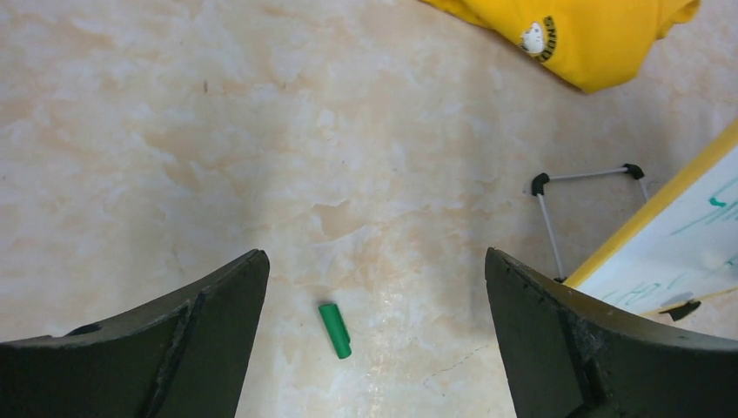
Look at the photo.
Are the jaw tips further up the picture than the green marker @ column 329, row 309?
Yes.
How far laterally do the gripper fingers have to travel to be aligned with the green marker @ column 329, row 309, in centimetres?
3.3 centimetres left.
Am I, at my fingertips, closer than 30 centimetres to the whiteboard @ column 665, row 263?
Yes.
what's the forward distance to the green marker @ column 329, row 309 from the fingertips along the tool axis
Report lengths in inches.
1.5 inches.
